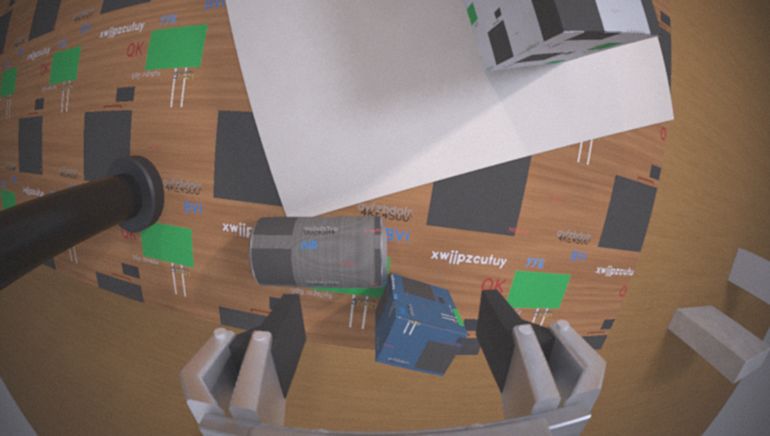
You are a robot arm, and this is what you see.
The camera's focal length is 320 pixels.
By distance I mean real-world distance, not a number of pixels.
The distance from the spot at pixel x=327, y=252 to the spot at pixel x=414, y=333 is 10 centimeters.
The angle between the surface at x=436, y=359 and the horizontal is 0 degrees.
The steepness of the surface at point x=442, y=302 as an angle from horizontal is 90 degrees.
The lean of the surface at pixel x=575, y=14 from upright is 90 degrees.
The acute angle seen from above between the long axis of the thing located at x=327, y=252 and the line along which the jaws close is 1 degree.
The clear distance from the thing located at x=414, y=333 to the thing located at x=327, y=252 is 1 centimeter.
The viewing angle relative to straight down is 15 degrees.
